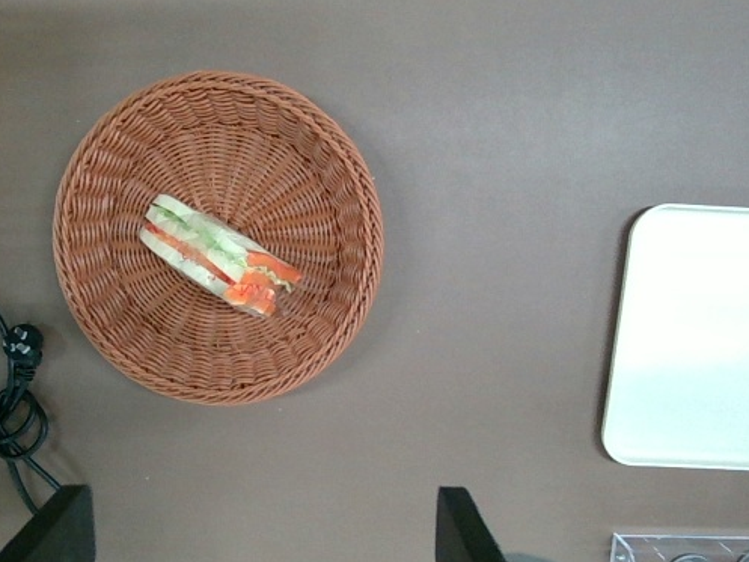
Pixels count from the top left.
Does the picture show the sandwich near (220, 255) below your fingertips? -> No
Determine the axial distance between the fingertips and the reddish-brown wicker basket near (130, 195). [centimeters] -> 41 centimeters
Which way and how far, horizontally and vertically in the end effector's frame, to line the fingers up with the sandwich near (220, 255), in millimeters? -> Left by 58 millimeters / up by 43 millimeters
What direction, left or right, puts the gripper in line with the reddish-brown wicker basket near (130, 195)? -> Left
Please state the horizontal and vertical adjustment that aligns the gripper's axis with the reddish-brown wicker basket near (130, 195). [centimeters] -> Left by 16 centimeters / up by 9 centimeters
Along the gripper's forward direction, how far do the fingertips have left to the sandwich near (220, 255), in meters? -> 0.31 meters
